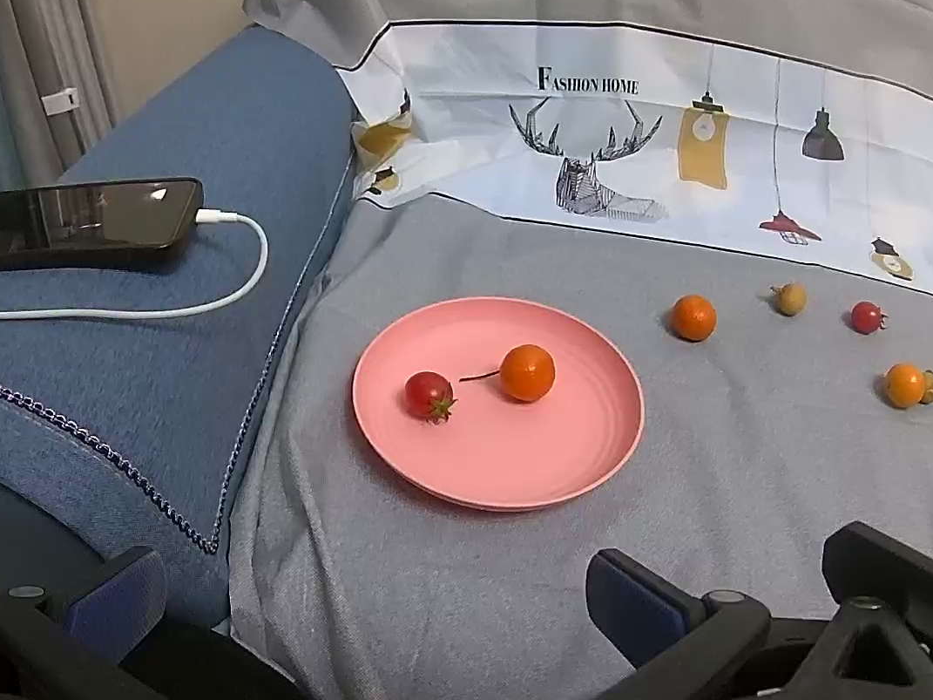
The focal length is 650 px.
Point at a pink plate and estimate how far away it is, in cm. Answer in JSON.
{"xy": [501, 453], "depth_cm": 42.1}
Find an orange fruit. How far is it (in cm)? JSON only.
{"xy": [694, 316], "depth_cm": 49.3}
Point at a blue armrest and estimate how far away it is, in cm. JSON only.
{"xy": [31, 441], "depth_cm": 25.2}
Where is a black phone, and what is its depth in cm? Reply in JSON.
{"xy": [104, 221], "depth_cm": 33.7}
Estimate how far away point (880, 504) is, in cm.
36.6
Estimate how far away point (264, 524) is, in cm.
37.5
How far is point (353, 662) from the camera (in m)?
0.317
